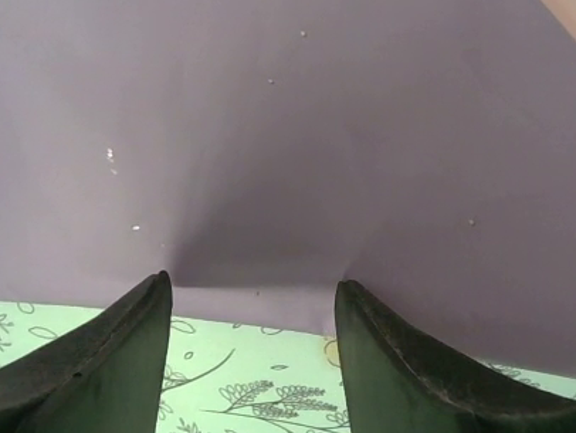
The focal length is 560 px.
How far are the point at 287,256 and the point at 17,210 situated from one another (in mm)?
87

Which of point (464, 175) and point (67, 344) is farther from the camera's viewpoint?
point (464, 175)

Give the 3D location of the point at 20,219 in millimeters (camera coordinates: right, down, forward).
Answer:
(-85, 1, 172)

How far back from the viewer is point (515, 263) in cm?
13.8

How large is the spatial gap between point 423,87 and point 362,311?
5.1 cm

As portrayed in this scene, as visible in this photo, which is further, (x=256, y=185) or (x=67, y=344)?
(x=256, y=185)

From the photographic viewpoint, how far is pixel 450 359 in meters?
0.092

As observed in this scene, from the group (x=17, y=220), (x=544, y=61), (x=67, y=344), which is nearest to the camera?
(x=67, y=344)

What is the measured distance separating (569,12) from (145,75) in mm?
97

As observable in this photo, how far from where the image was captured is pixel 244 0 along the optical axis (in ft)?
0.418

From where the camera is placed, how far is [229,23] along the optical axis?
0.130 m

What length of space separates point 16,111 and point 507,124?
0.426 ft

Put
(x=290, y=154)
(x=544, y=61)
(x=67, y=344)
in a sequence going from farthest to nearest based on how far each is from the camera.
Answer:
1. (x=290, y=154)
2. (x=544, y=61)
3. (x=67, y=344)

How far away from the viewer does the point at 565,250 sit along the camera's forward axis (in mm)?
134

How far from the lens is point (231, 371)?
177mm

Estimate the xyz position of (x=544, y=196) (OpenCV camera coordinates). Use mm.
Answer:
(58, -5, 130)

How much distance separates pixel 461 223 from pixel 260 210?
5.1 cm

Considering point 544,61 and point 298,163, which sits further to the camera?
point 298,163

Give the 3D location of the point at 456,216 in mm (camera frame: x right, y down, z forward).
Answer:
(40, 0, 136)

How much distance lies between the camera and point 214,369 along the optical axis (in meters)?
0.178

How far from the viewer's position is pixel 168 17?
0.134 m

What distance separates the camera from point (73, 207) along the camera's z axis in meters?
0.165

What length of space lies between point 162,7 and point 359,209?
6.9cm
